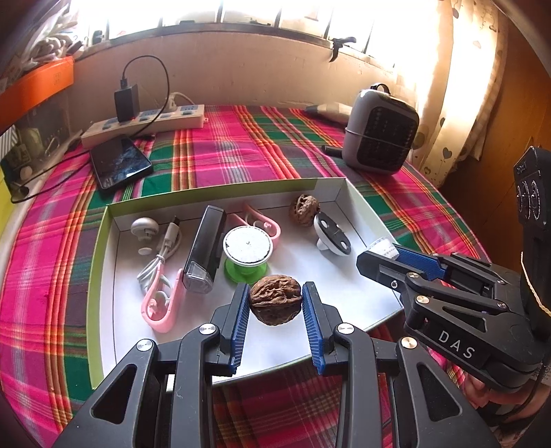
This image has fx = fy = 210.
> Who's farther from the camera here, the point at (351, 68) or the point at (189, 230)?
point at (351, 68)
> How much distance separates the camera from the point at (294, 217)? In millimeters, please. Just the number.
196
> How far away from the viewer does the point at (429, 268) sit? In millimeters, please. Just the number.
127
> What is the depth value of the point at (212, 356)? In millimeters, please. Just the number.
68
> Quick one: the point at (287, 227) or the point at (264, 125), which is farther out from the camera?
point at (264, 125)
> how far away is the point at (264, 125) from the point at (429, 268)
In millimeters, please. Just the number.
365
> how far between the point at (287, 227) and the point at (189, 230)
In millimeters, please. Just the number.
91
